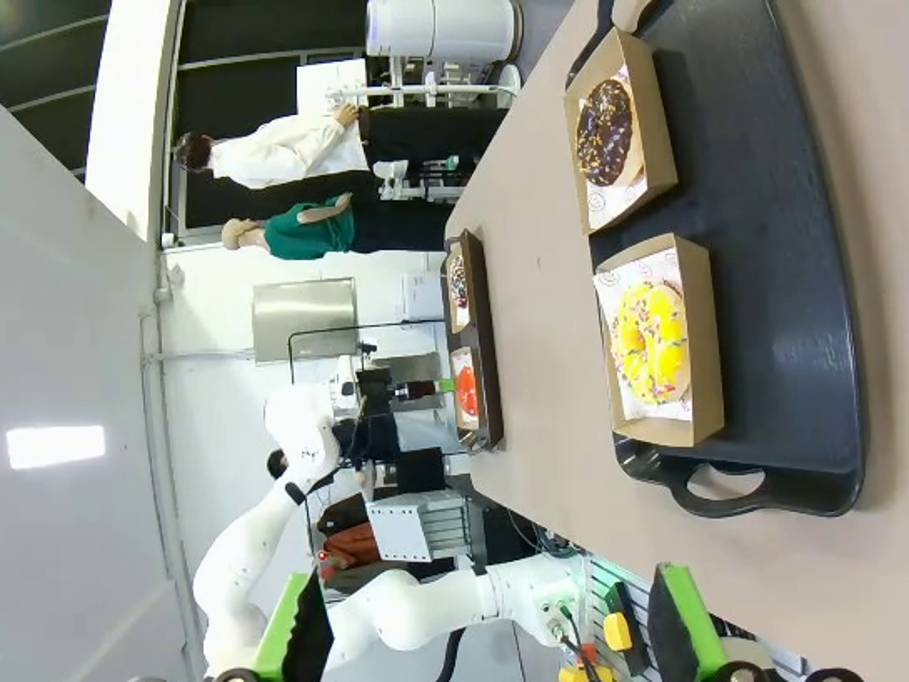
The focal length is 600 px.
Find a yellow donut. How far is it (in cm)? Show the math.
Position in the image: (649, 337)
Endpoints: (645, 282), (654, 402)
Size in the image = √((654 - 645)² + (402 - 282)²) = 120 px
True size ≈ 8.9 cm
Distance = focal length · true size / size in the image = 600 · 8.9 / 120 = 44.5 cm
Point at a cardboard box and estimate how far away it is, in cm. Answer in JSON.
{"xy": [694, 259], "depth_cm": 38.5}
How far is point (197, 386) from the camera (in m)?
4.084
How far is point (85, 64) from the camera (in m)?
3.211
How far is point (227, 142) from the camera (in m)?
2.144
